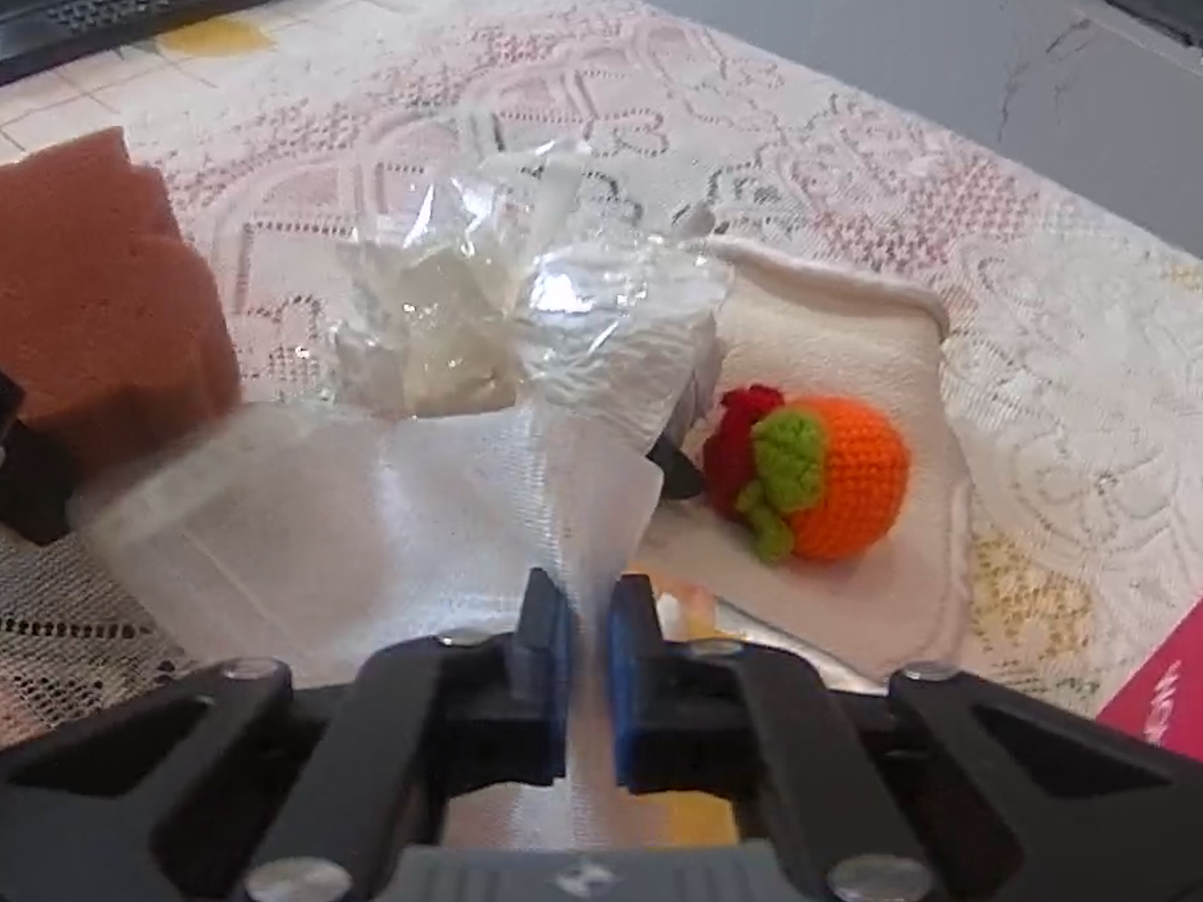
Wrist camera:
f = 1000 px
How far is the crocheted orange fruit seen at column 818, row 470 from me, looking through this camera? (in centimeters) Maybe 23.3 centimeters.
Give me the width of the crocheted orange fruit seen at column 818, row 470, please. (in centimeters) It's about 5.2 centimeters across.
